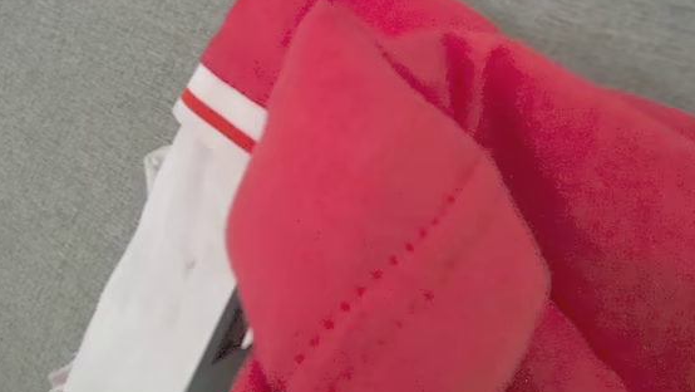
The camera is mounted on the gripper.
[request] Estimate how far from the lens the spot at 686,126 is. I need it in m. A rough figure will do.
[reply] 0.13 metres.
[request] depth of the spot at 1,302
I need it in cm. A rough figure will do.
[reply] 23 centimetres.
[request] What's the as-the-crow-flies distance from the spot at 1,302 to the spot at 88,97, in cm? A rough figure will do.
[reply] 9 centimetres.
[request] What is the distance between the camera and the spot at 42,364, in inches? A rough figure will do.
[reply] 8 inches.
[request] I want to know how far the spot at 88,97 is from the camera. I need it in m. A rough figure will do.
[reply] 0.22 metres.
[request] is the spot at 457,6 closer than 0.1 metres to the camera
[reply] No.
